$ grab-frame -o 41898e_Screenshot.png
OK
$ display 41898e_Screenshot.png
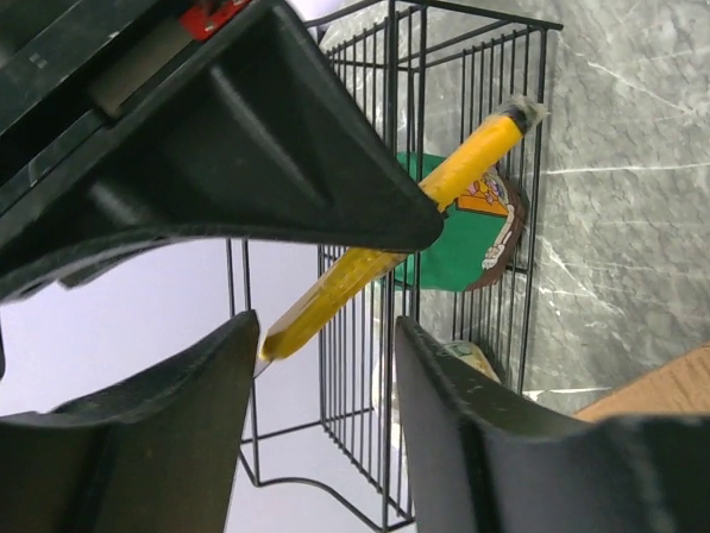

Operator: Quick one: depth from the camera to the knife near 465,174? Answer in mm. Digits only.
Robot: 149
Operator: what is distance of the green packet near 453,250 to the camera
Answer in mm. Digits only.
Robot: 403
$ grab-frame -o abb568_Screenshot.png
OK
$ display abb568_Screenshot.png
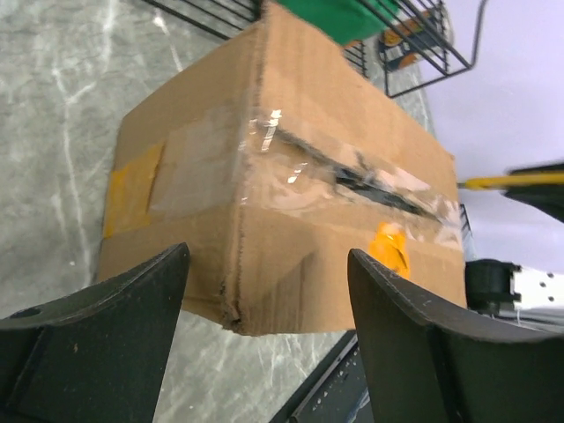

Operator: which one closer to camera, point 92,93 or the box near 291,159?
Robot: box near 291,159
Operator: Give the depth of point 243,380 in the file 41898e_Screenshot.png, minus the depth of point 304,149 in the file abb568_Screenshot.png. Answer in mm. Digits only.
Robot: -44
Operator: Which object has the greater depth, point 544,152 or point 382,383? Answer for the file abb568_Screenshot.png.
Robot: point 544,152
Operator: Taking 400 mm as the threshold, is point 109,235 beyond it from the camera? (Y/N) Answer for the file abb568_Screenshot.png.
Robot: N.
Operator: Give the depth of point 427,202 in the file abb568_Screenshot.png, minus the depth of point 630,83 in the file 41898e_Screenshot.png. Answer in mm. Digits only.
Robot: -84
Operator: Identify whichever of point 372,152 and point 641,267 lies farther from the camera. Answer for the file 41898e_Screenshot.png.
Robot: point 641,267
